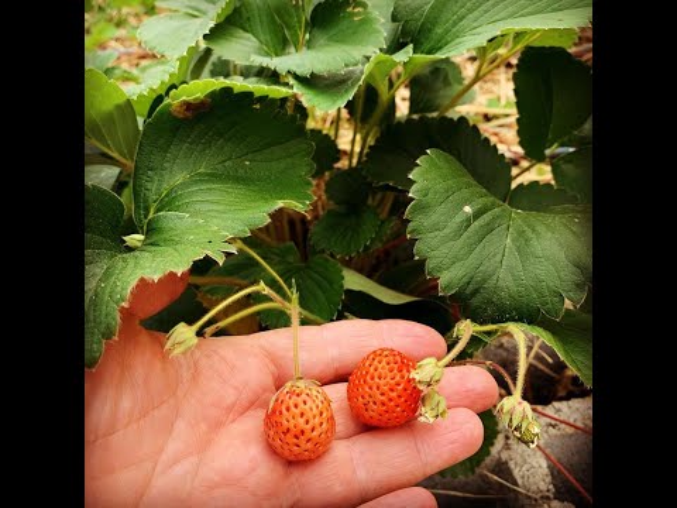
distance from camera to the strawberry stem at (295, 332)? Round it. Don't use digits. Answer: Twelve inches.
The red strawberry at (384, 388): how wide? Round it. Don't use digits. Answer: One inch.
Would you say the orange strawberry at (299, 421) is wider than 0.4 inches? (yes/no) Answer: Yes.
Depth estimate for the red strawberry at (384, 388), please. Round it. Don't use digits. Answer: Twelve inches.
